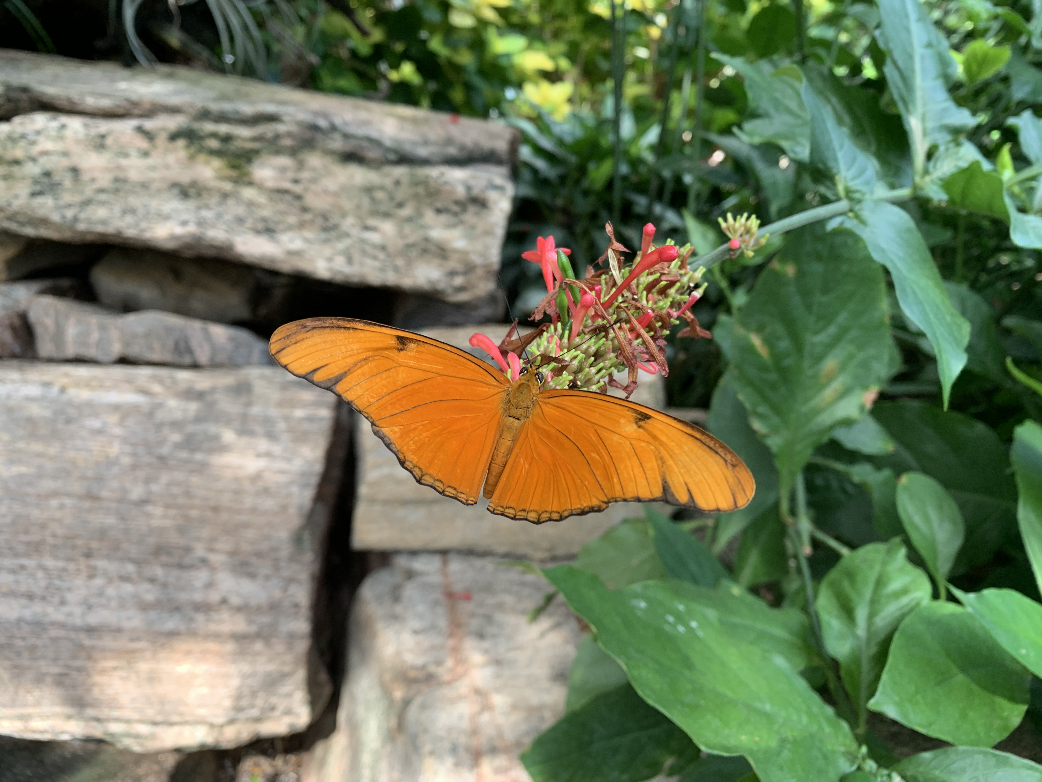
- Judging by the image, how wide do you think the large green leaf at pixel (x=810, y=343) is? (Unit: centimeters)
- 3.8 cm
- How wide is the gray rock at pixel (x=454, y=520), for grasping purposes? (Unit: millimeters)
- 101 mm
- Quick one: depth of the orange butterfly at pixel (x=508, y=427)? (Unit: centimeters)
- 11.0 cm
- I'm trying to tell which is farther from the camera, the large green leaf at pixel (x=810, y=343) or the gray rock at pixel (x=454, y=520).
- The gray rock
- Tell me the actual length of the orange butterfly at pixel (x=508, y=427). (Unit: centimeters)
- 7.9 cm
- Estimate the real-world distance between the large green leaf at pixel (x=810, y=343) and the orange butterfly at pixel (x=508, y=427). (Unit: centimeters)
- 9.3 cm
